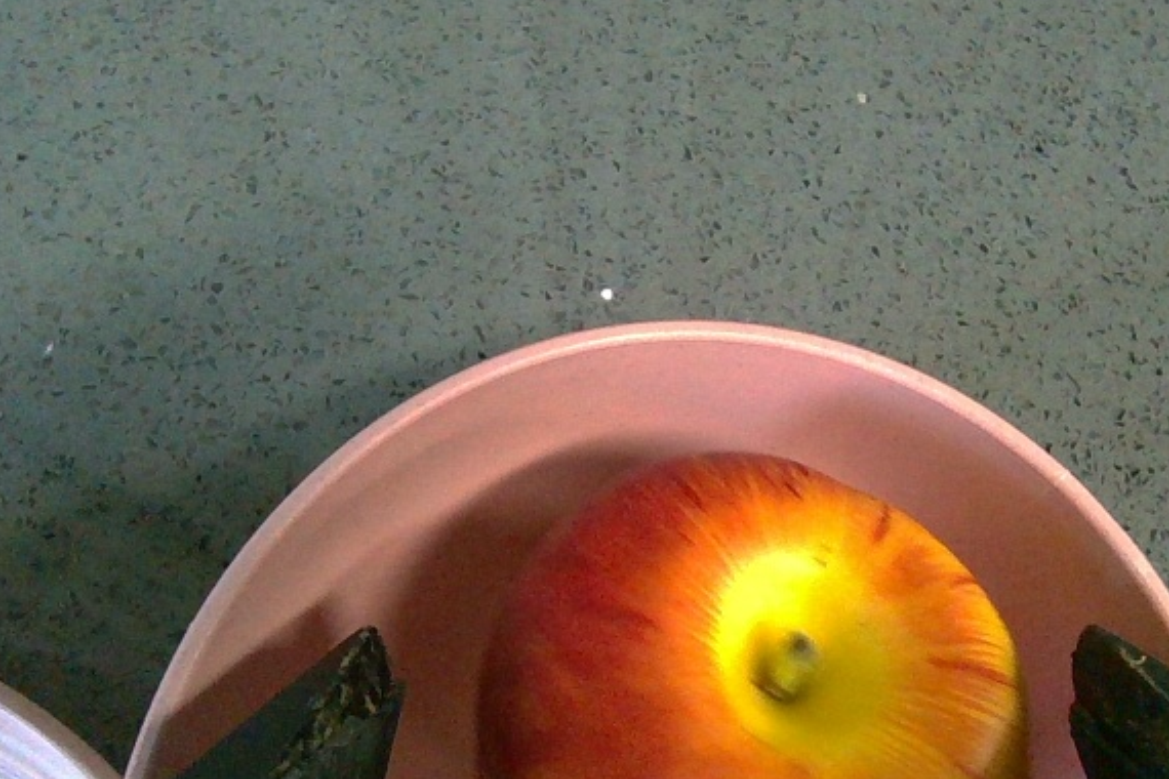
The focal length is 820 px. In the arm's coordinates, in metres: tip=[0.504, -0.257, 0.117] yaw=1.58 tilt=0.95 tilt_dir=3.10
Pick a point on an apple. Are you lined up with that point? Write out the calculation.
Apple: at (757, 704)
Where the gripper would land if lowered straight down: (714, 639)
Error right in the picture ≈ 0.003 m
Error up in the picture ≈ -0.010 m
Picture right, in the arm's axes = (cos(yaw), sin(yaw)) = (cos(1.58), sin(1.58)) = (-0.009, 1.000)
Picture up, in the arm's axes = (-sin(yaw), cos(yaw)) = (-1.000, -0.009)
Move = error right × picture right + error up × picture up = 0.003 × (-0.009, 1.000) + (-0.010) × (-1.000, -0.009) = (0.010, 0.003) m
New position = tip + move = (0.504, -0.257) + (0.010, 0.003) = (0.514, -0.254) m
Distance to move = √(0.010² + 0.003²) = 0.010 m
Lined up (within 0.02 m)? 0.010 < 0.02, so yes
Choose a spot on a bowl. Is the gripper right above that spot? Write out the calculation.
Bowl: at (503, 445)
Where the gripper would land if lowered straight down: (714, 639)
Error right in the picture ≈ -0.029 m
Error up in the picture ≈ 0.028 m
Picture right, in the arm's axes = (cos(yaw), sin(yaw)) = (cos(1.58), sin(1.58)) = (-0.009, 1.000)
Picture up, in the arm's axes = (-sin(yaw), cos(yaw)) = (-1.000, -0.009)
Move = error right × picture right + error up × picture up = -0.029 × (-0.009, 1.000) + 0.028 × (-1.000, -0.009) = (-0.028, -0.029) m
New position = tip + move = (0.504, -0.257) + (-0.028, -0.029) = (0.476, -0.286) m
Distance to move = √((-0.028)² + (-0.029)²) = 0.040 m
Lined up (within 0.02 m)? 0.040 ≥ 0.02, so no
